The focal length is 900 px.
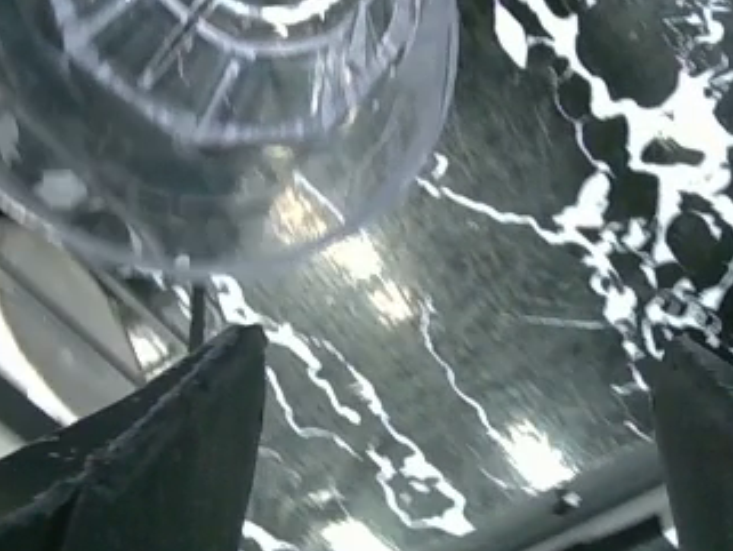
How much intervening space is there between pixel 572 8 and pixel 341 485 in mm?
175

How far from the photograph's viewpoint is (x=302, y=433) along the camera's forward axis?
0.296m

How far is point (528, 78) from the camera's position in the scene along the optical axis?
22.6 cm

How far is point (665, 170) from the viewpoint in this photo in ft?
0.778

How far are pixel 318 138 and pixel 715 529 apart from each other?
14.8 centimetres

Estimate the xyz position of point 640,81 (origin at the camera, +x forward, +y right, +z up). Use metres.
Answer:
(0.224, 0.071, 0.050)

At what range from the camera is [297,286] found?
0.265m

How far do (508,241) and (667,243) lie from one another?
0.046 m

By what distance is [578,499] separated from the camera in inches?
12.08

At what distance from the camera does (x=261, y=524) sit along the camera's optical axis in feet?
1.049

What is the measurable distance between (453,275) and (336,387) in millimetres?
55

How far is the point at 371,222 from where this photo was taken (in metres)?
0.253

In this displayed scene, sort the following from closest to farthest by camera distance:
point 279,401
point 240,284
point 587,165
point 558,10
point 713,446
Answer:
point 713,446, point 558,10, point 587,165, point 240,284, point 279,401

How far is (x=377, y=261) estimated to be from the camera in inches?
10.20

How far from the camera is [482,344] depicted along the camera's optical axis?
0.273 metres

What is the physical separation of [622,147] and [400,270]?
0.236 ft

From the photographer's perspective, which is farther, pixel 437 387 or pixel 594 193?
pixel 437 387

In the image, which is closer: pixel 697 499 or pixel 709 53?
pixel 697 499

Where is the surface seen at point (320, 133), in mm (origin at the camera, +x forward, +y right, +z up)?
(229, -11, 36)

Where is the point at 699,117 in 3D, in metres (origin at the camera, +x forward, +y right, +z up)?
(0.229, 0.089, 0.042)

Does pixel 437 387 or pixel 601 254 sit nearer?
pixel 601 254

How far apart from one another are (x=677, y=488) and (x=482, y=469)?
176 millimetres

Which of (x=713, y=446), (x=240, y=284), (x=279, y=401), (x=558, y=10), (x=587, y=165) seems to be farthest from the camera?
(x=279, y=401)
